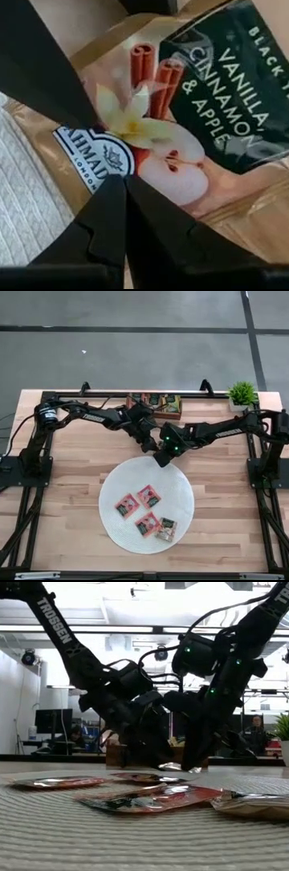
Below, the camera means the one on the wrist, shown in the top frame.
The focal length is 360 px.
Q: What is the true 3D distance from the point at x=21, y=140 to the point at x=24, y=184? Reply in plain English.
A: roughly 1.2cm
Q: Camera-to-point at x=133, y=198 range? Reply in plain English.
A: About 8.7cm from the camera.
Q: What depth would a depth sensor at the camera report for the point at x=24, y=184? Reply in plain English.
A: I'd estimate 9.8cm.
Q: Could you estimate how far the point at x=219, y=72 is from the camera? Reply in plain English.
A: 10.0cm.
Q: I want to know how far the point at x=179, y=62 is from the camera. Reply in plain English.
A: About 10.0cm from the camera.
